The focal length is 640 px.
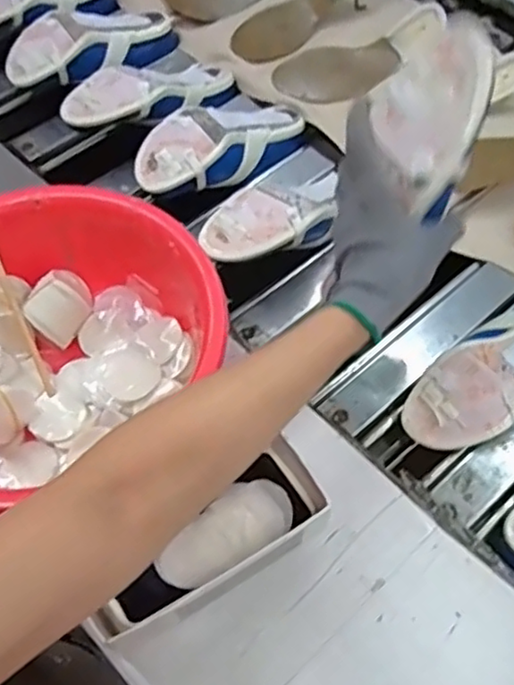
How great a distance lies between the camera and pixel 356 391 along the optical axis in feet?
2.026

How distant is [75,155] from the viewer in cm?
86.3

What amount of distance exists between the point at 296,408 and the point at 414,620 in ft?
0.631

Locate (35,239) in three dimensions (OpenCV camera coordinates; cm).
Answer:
(-19.6, -8.8, 60.1)

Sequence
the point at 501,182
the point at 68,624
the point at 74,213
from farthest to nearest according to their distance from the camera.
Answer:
the point at 501,182
the point at 74,213
the point at 68,624

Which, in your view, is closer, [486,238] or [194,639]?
[194,639]

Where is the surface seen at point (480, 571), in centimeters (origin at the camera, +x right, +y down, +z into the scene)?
(17.3, 17.8, 47.2)

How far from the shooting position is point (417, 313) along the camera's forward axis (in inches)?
26.40

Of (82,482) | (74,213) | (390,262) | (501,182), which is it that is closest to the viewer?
(82,482)

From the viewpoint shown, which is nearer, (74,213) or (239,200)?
(74,213)

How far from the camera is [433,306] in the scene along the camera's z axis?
0.668 m

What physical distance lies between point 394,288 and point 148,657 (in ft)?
1.051

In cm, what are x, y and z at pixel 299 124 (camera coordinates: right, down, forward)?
(5.4, -25.8, 81.8)

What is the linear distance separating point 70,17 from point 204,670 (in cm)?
80.9

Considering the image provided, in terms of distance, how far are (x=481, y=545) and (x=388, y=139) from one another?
0.325m

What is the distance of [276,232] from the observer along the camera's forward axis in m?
0.651

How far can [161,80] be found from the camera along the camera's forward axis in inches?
32.04

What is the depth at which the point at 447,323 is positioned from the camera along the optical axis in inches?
25.60

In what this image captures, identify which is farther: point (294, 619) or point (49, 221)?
point (49, 221)

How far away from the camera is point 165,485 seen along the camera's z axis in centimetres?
36.4

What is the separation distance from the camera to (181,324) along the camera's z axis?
0.604 metres

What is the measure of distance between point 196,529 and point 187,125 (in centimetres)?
46.9

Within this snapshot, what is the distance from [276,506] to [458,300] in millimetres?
319
